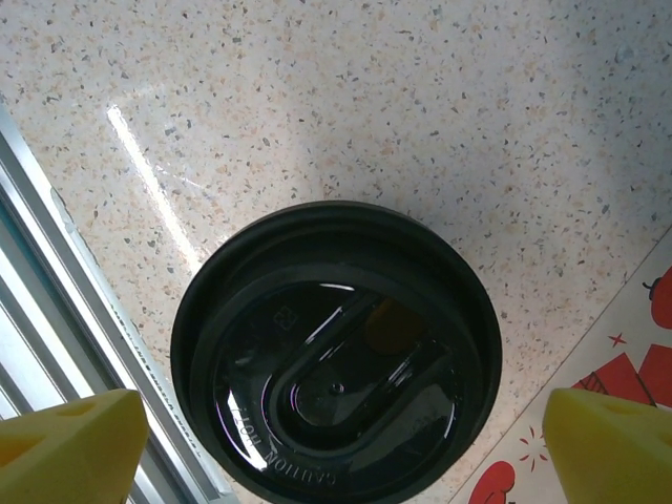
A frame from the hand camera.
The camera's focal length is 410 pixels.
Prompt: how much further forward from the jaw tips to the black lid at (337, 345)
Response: Approximately 1.0 cm.

